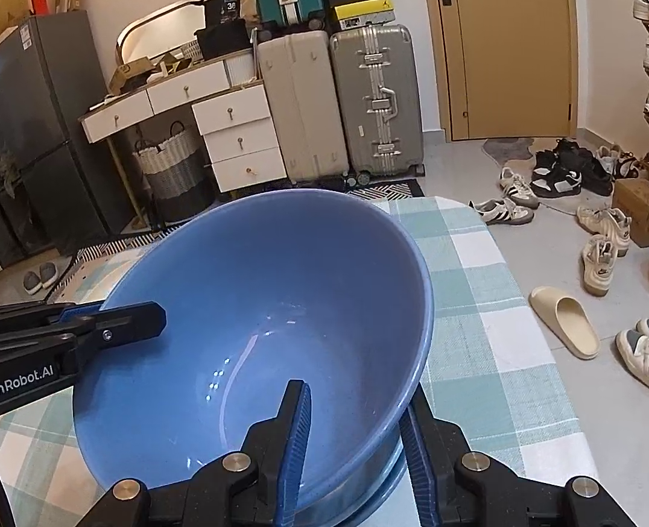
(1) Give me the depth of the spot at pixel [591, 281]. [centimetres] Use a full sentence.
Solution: Relative to the camera, the spot at pixel [591, 281] sits at a depth of 95.9 centimetres.
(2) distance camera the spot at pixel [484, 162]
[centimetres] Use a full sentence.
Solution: Measured from the camera, the spot at pixel [484, 162] is 192.6 centimetres away.
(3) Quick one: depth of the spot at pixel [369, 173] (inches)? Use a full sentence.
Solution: The z-distance from the camera to the spot at pixel [369, 173] is 74.1 inches.
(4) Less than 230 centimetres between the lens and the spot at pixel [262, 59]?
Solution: Yes.
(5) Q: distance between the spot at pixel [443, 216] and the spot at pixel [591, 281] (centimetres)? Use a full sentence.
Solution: Measured point to point, the spot at pixel [443, 216] and the spot at pixel [591, 281] are 78.4 centimetres apart.
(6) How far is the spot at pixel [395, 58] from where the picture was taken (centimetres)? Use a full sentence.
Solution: In this image, the depth of the spot at pixel [395, 58] is roughly 152.1 centimetres.
